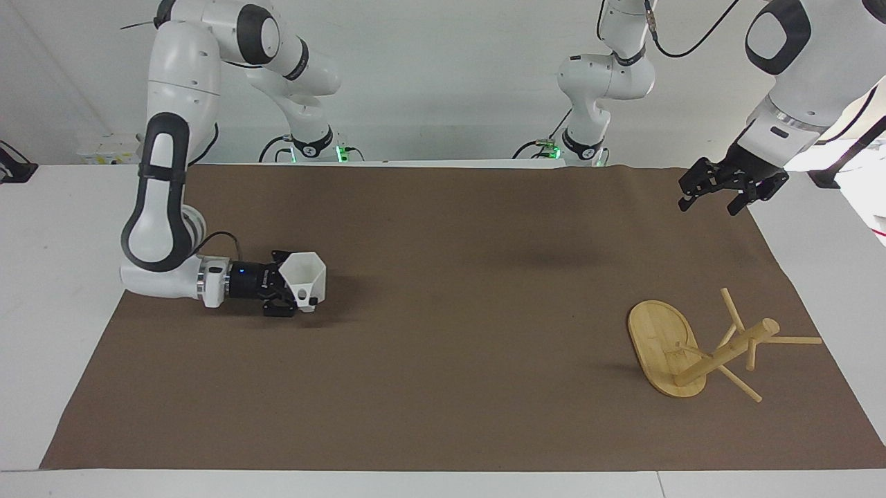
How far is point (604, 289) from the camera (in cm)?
101.1
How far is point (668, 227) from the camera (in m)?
1.115
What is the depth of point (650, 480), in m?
0.776
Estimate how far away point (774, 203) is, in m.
1.189
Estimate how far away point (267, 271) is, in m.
0.855
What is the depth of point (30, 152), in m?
1.906
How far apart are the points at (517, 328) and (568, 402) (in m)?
0.184
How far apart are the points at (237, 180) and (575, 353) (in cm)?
100.6
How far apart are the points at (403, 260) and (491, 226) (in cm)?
25.2
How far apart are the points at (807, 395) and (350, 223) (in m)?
1.092
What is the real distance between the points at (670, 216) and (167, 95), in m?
1.161
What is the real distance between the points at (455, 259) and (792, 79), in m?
0.706
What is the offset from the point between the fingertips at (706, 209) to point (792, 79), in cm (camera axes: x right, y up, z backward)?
-1.4, 14.7, 19.9
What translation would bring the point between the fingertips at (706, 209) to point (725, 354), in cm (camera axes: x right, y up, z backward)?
2.7, -25.0, 1.0
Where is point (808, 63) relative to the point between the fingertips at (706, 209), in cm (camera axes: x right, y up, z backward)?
-1.3, 15.7, 22.2
